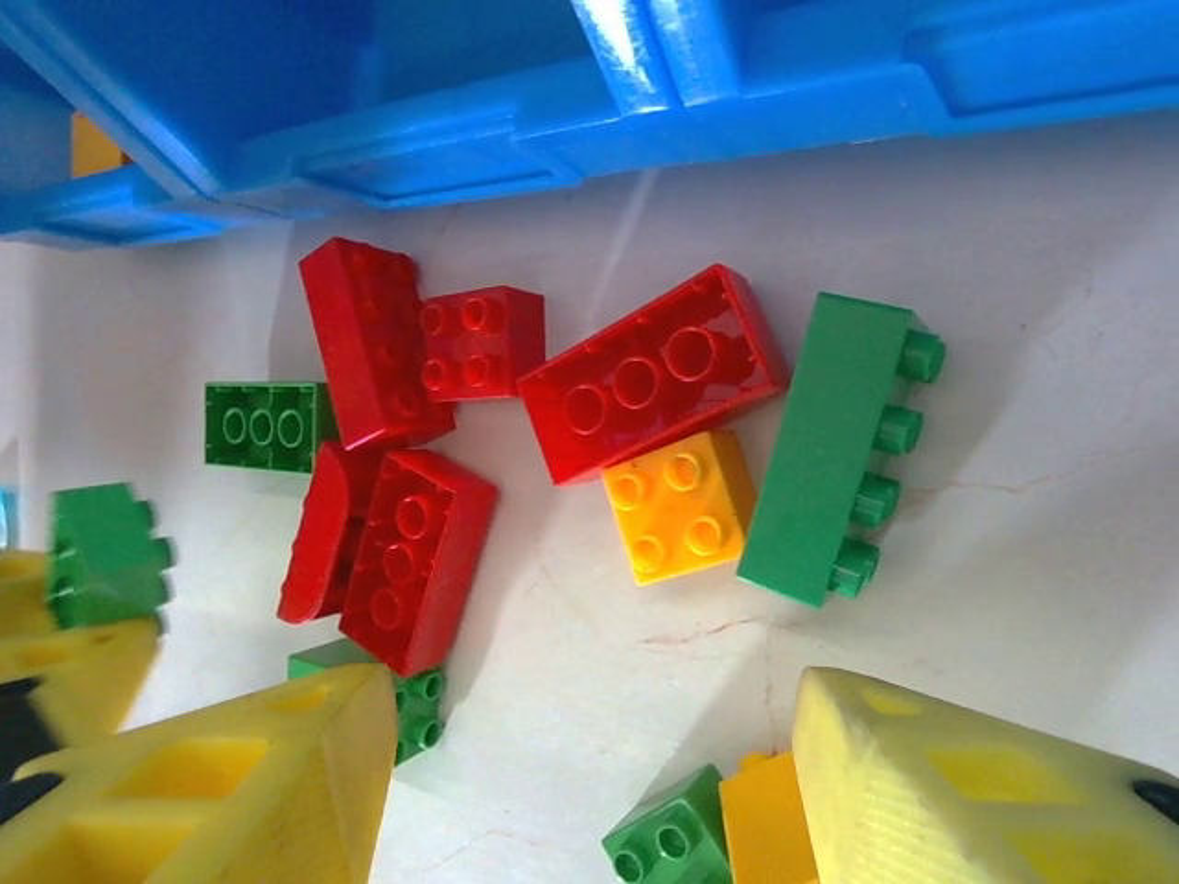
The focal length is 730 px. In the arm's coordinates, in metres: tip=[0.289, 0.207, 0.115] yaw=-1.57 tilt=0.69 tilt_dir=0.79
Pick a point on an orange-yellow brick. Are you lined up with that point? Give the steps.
Orange-yellow brick: at (767, 837)
Spot straight below the gripper: (760, 599)
Gap right in the image ≈ -0.001 m
Gap up in the image ≈ -0.056 m
Image right, in the arm's axes = (cos(yaw), sin(yaw)) = (cos(-1.57), sin(-1.57)) = (0.001, -1.000)
Image up, in the arm's axes = (-sin(yaw), cos(yaw)) = (1.000, 0.001)
Move = gap right × image right + gap up × image up = -0.001 × (0.001, -1.000) + (-0.056) × (1.000, 0.001) = (-0.056, 0.001) m
Goal = tip + move = (0.289, 0.207) + (-0.056, 0.001) = (0.233, 0.208) m
Distance to move = √((-0.056)² + 0.001²) = 0.056 m
Lined up (within 0.02 m)? 0.056 ≥ 0.02, so no
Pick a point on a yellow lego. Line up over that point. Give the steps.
Yellow lego: at (682, 498)
Spot straight below the gripper: (760, 599)
Gap right in the image ≈ -0.023 m
Gap up in the image ≈ 0.020 m
Image right, in the arm's axes = (cos(yaw), sin(yaw)) = (cos(-1.57), sin(-1.57)) = (0.001, -1.000)
Image up, in the arm's axes = (-sin(yaw), cos(yaw)) = (1.000, 0.001)
Move = gap right × image right + gap up × image up = -0.023 × (0.001, -1.000) + 0.020 × (1.000, 0.001) = (0.020, 0.023) m
Goal = tip + move = (0.289, 0.207) + (0.020, 0.023) = (0.309, 0.230) m
Distance to move = √(0.020² + 0.023²) = 0.030 m
Already lined up (within 0.02 m)? 0.030 ≥ 0.02, so no
